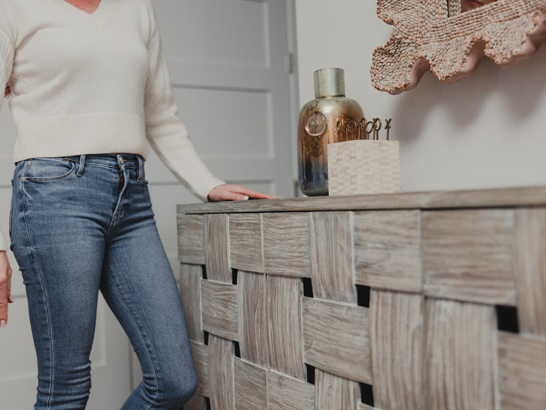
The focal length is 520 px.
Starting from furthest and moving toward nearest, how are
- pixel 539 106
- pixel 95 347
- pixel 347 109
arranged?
pixel 95 347 > pixel 347 109 > pixel 539 106

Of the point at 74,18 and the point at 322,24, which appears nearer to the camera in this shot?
the point at 74,18

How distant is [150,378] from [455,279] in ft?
2.29

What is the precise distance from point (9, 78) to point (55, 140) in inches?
6.5

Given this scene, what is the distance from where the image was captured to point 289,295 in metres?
0.89

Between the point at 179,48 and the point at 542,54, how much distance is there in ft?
4.63

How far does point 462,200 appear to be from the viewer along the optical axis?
23.9 inches

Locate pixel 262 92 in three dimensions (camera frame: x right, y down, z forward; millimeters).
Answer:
(-44, -464, 2148)

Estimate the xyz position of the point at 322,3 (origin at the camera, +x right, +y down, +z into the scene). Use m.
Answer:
(0.12, -0.49, 1.26)

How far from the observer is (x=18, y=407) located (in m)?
1.64

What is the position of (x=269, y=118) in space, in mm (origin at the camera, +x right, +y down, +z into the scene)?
(-15, -360, 2160)

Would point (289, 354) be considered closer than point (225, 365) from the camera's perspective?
Yes

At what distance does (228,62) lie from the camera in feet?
6.73

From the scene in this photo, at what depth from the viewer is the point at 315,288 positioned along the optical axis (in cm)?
84

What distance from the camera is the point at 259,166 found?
211 cm

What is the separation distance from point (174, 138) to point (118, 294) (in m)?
0.40

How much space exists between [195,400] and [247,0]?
1.58 metres

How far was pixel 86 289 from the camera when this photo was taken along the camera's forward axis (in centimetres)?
96

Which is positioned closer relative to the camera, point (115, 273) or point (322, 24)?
point (115, 273)

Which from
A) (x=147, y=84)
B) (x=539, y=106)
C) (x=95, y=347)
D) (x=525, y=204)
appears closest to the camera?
(x=525, y=204)

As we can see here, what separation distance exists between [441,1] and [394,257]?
1.58ft

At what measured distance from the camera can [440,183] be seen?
3.23ft

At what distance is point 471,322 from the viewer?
602mm
